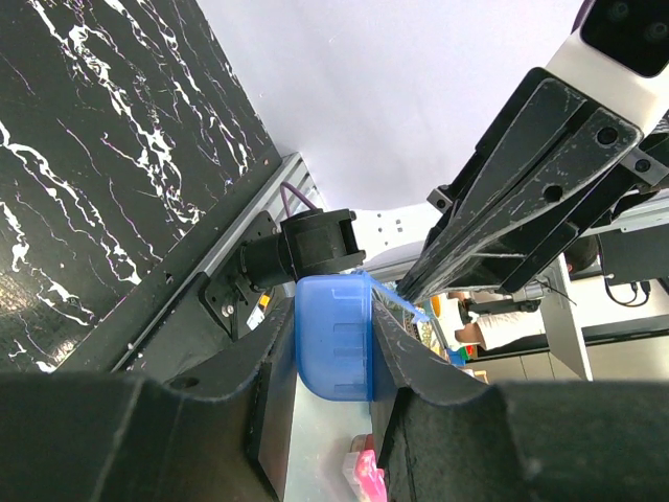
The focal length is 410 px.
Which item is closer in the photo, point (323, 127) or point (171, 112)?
point (171, 112)

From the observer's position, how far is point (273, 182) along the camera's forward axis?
0.65 meters

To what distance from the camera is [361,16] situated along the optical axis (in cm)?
61.0

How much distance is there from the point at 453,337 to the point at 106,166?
4.392 feet

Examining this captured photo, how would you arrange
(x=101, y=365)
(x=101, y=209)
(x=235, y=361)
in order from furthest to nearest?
(x=101, y=209) > (x=101, y=365) > (x=235, y=361)

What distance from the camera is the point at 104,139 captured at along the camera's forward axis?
37.5 cm

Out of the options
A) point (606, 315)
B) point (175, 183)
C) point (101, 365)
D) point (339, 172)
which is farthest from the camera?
point (606, 315)

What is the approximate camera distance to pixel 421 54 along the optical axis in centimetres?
62.9

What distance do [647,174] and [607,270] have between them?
0.78 metres

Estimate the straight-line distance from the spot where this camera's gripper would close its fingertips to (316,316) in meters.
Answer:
0.03

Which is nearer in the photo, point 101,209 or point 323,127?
point 101,209

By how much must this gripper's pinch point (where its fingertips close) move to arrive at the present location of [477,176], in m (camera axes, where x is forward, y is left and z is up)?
(0.058, -0.074, 0.059)

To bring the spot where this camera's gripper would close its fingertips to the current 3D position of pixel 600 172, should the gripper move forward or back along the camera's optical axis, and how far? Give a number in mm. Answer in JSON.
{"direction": "forward", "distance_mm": 30}

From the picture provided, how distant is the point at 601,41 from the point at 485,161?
71 millimetres

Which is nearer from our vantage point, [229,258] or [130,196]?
[130,196]

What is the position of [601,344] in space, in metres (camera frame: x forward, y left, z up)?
(4.066, -2.677, -0.905)

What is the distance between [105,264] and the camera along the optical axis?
1.135 ft

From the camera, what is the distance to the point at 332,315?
12.1 cm

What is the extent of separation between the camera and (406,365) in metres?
0.09

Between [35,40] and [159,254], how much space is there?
20.6 cm

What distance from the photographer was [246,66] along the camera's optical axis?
678mm

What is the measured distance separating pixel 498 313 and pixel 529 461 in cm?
148.4

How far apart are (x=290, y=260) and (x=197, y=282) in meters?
0.10

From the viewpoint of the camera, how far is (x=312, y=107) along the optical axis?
2.320 ft

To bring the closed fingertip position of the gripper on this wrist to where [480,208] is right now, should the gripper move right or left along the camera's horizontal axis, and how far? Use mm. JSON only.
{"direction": "right", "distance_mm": 68}

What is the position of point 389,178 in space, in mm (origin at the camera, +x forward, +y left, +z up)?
(769, -101, 144)

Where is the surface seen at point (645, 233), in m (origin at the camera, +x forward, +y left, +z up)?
(0.814, -0.625, 0.043)
